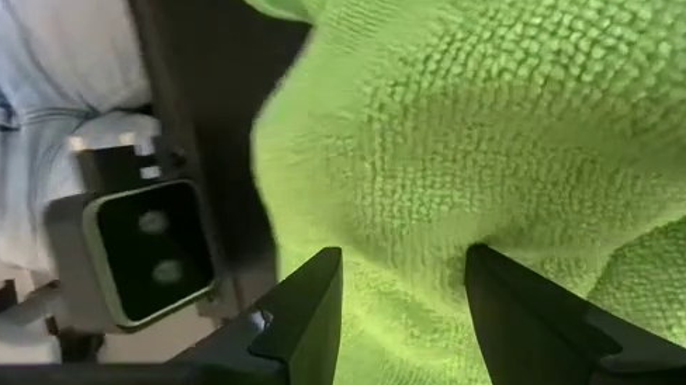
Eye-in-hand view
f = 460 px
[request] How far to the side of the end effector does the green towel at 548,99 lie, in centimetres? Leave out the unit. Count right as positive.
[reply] 2.0
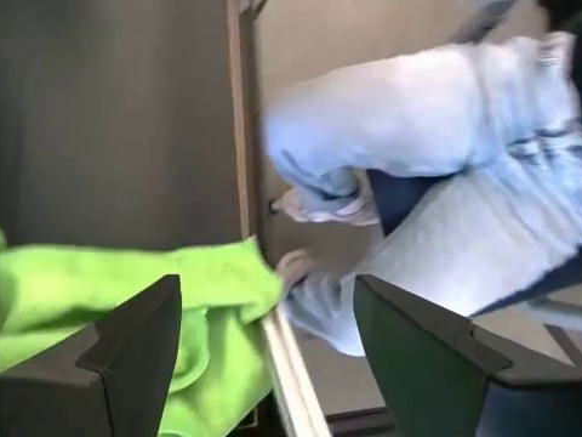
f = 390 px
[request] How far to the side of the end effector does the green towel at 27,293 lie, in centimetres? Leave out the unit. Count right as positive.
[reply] -13.3
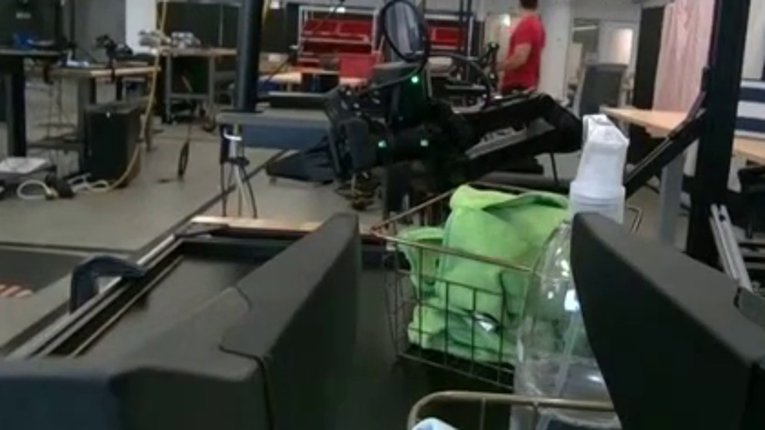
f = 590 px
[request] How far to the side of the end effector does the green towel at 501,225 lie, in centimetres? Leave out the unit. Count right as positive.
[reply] 6.4
